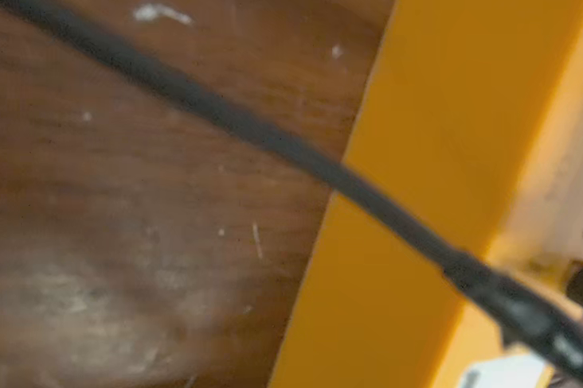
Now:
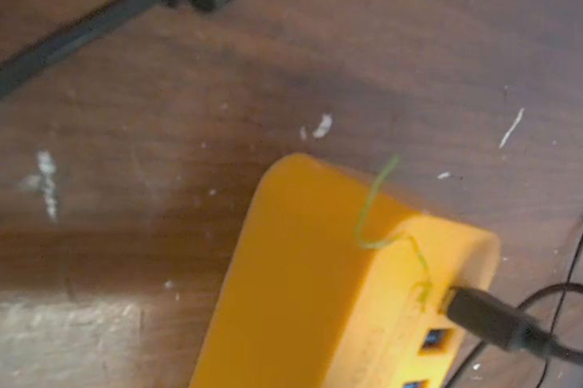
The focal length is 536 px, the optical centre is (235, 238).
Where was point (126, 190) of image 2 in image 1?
out of view
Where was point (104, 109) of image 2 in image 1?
out of view
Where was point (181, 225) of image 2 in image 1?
out of view
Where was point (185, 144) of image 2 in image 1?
out of view
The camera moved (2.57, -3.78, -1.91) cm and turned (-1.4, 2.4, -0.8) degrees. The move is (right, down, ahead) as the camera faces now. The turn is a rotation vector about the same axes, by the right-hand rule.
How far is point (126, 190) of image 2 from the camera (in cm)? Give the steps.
Same point in image 1: out of view, so can't triangulate
Estimated depth ~ 9.0 cm
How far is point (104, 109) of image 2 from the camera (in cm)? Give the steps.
Same point in image 1: out of view, so can't triangulate
Estimated depth ~ 8.1 cm
